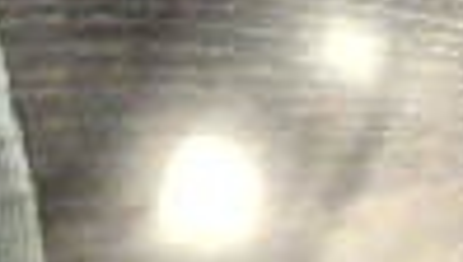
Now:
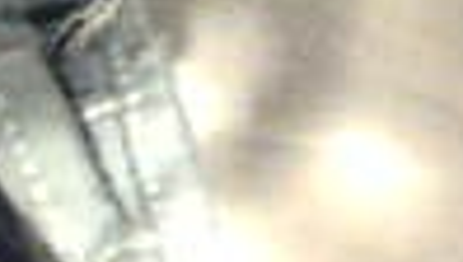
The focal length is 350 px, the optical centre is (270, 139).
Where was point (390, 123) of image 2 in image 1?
[367, 83]
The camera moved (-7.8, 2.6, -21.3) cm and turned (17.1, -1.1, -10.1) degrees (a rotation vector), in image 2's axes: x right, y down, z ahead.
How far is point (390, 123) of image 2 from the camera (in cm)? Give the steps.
Match in image 1: (367, 83)
Lens distortion: small
Corrected for the turn = (367, 83) rotated by (-17.1, 1.1, 10.1) degrees = (374, 206)
Disparity in y = 206 − 123 = 83 px
Pixels from centre = 206 − 139 = 67 px
Depth = (focal length × move down − pixels from centre × move ahead) ÷ disparity = (350 × 2.6 − 67 × (-21.3)) ÷ 83 = (910 − (-1427.1)) ÷ 83 = 2337.1 ÷ 83 = 28.2 cm
